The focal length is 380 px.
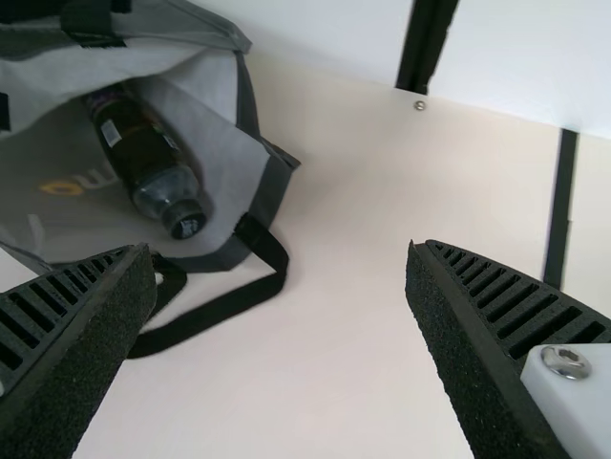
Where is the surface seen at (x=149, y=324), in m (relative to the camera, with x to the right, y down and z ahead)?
(-0.151, 0.092, 0.360)

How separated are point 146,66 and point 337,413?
314 mm

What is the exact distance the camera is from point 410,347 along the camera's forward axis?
0.342 m

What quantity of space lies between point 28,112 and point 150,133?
15.0 cm

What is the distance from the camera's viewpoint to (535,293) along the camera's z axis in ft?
0.270

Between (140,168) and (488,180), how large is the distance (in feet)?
1.175

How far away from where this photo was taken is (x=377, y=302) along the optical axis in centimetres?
35.9

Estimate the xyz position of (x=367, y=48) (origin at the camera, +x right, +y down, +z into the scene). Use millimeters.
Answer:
(69, -205, 423)

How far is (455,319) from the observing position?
80mm

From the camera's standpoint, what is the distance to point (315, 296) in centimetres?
36.5

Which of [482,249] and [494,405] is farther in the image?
[482,249]

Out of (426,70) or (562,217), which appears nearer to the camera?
(562,217)

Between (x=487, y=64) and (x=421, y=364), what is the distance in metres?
0.310

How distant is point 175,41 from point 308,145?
0.643 ft

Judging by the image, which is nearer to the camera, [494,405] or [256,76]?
[494,405]

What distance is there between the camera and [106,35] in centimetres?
24.5

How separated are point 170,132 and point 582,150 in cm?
46.2

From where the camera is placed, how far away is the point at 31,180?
15.07 inches

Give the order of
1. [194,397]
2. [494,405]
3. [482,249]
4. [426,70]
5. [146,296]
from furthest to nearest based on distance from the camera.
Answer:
1. [426,70]
2. [482,249]
3. [194,397]
4. [146,296]
5. [494,405]

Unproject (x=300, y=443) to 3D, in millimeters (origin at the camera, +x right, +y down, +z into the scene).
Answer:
(-5, 182, 316)

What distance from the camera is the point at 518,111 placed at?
42.4 centimetres

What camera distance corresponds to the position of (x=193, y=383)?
339 millimetres

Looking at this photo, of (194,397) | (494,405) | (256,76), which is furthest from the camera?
(256,76)
